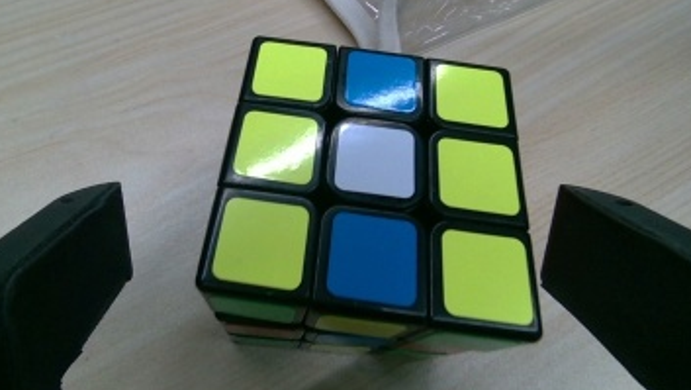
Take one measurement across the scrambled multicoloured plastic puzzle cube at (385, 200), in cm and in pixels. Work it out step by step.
Real span ≈ 5.4 cm
Edges: (219, 187), (526, 212)
Span in pixels = √((526 - 219)² + (212 - 187)²) = 308 px
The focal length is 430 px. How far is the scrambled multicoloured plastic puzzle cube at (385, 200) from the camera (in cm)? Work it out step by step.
Depth = focal length · real span / span in pixels = 430 · 5.4 / 308 = 7.5 cm
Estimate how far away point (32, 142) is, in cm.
14.3
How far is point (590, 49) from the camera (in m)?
0.172
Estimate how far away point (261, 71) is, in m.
0.088
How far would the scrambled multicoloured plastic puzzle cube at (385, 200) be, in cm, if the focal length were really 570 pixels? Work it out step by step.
Depth = focal length · real span / span in pixels = 570 · 5.4 / 308 = 10.0 cm
